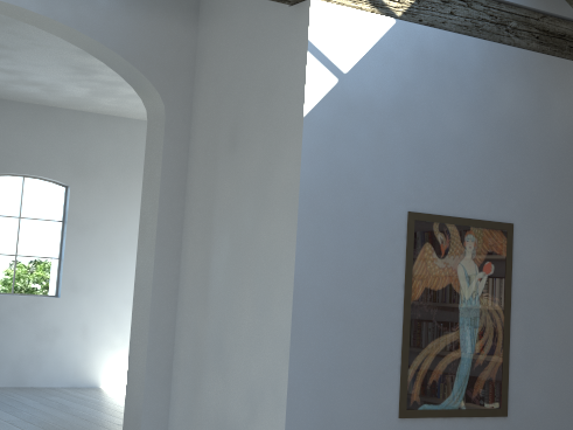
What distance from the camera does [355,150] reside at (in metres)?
5.22

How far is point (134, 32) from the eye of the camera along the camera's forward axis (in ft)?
19.6

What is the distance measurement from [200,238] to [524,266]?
6.00 feet

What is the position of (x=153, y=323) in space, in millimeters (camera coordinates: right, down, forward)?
(-762, 616, 5994)

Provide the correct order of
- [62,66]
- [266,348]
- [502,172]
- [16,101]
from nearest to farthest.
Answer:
[266,348]
[502,172]
[62,66]
[16,101]

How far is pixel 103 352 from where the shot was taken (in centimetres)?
1127

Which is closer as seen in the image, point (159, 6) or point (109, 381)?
point (159, 6)

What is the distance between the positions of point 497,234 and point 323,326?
123 cm

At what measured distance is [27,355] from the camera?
10.8 metres

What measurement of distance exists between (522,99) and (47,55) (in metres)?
4.31

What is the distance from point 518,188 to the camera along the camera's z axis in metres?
5.79

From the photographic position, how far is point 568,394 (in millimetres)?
5930

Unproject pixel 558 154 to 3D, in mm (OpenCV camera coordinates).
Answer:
(1575, -348, 5962)

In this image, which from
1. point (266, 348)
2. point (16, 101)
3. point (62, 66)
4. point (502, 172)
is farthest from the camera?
point (16, 101)

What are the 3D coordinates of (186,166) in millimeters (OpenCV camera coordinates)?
(-594, -288, 6133)

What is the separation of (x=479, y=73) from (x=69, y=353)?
22.1ft

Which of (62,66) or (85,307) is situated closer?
(62,66)

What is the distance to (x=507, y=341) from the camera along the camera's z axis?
18.7 ft

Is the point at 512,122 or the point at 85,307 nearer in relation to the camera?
the point at 512,122

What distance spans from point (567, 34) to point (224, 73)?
2.05m

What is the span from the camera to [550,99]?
5947 millimetres

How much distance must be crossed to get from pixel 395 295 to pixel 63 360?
257 inches

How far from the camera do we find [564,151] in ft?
19.7
